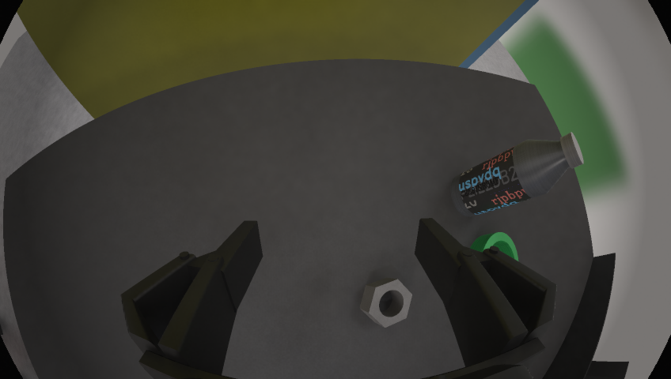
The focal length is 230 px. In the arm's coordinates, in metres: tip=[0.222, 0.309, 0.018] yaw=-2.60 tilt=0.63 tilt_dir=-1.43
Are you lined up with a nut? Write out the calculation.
Nut: pixel (395, 306)
Going straight down, the gripper lands at: (314, 246)
Error right in the picture ≈ 0.072 m
Error up in the picture ≈ -0.059 m
Picture right, in the arm's axes = (cos(yaw), sin(yaw)) = (cos(-2.60), sin(-2.60)) = (-0.857, -0.516)
Picture up, in the arm's axes = (-sin(yaw), cos(yaw)) = (0.516, -0.857)
Move = error right * picture right + error up * picture up = 0.072 * (-0.857, -0.516) + (-0.059) * (0.516, -0.857) = (-0.092, 0.013) m
Target = tip + move = (0.222, 0.309) + (-0.092, 0.013) = (0.130, 0.322) m
Distance to move = sqrt((-0.092)^2 + 0.013^2) = 0.093 m
Lined up (within 0.02 m)? 0.093 >= 0.02, so no
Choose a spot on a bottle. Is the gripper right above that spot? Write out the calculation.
Bottle: pixel (514, 176)
Going straight down, the gripper lands at: (314, 246)
Error right in the picture ≈ 0.165 m
Error up in the picture ≈ 0.048 m
Picture right, in the arm's axes = (cos(yaw), sin(yaw)) = (cos(-2.60), sin(-2.60)) = (-0.857, -0.516)
Picture up, in the arm's axes = (-sin(yaw), cos(yaw)) = (0.516, -0.857)
Move = error right * picture right + error up * picture up = 0.165 * (-0.857, -0.516) + 0.048 * (0.516, -0.857) = (-0.117, -0.126) m
Target = tip + move = (0.222, 0.309) + (-0.117, -0.126) = (0.105, 0.183) m
Distance to move = sqrt((-0.117)^2 + (-0.126)^2) = 0.172 m
Lined up (within 0.02 m)? 0.172 >= 0.02, so no
